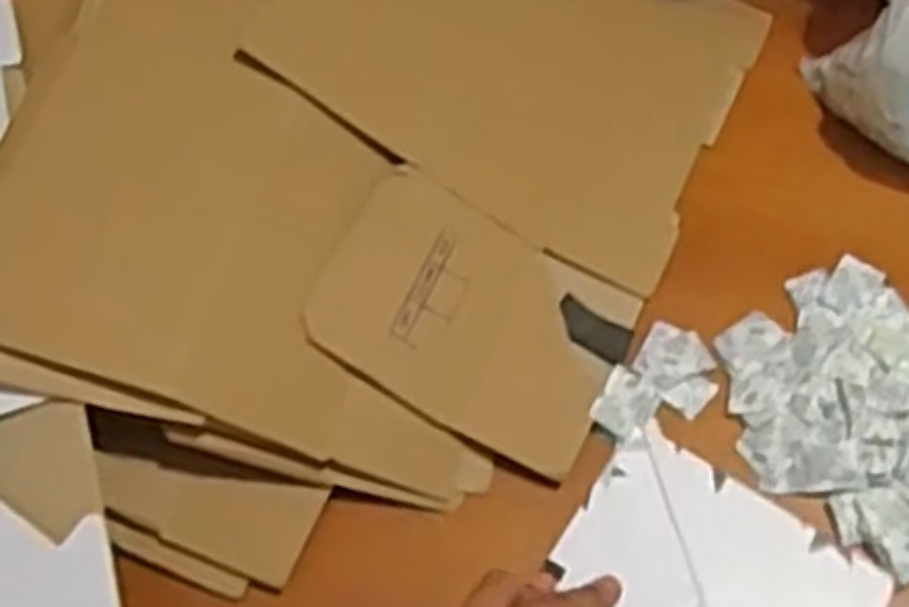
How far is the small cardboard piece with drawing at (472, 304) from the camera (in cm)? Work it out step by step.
Edge pixels: (328, 256), (588, 429)
True size ~ 19.3 cm
Size in pixels = sqrt((588 - 328)**2 + (429 - 256)**2) = 312 px
Focal length ~ 1240 px
Distance = focal length * true size / size in pixels = 1240 * 19.3 / 312 = 76.7 cm
